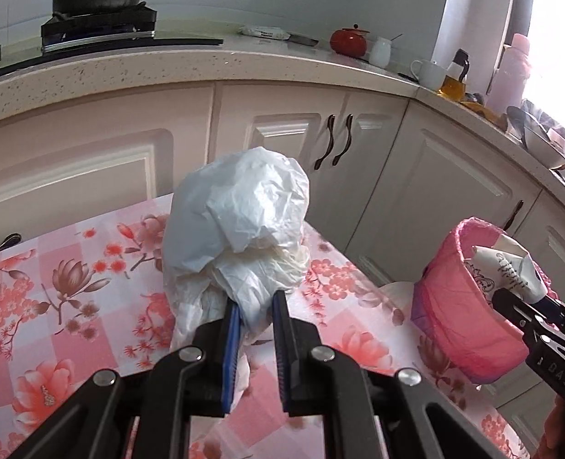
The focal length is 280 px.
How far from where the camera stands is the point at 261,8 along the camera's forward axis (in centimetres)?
77.9

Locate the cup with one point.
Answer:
(510, 265)

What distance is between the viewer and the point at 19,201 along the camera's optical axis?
9.11 inches

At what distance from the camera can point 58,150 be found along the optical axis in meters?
0.241

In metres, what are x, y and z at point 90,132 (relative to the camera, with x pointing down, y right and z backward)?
(-0.115, -0.219, -0.257)

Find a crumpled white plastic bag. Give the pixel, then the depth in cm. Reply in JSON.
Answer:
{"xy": [240, 224], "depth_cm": 10.0}

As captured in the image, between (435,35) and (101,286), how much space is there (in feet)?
3.618

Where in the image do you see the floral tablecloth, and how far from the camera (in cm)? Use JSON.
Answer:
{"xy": [29, 297], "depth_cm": 19.8}

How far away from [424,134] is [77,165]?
0.794 m

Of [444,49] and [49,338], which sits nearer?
[49,338]

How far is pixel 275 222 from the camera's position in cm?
10.5

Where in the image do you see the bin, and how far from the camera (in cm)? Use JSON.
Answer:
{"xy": [464, 310], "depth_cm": 27.2}

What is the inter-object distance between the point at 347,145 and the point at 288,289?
54.3cm

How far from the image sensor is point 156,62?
238 millimetres

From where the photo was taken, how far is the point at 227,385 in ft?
0.220

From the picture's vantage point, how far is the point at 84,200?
11.91 inches

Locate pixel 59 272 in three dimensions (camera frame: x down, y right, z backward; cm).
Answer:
(4.6, -24.0, -23.3)

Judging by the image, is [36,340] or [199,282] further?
[36,340]

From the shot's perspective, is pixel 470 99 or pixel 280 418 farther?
pixel 470 99

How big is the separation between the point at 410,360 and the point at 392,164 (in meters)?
0.668

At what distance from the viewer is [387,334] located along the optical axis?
278 mm
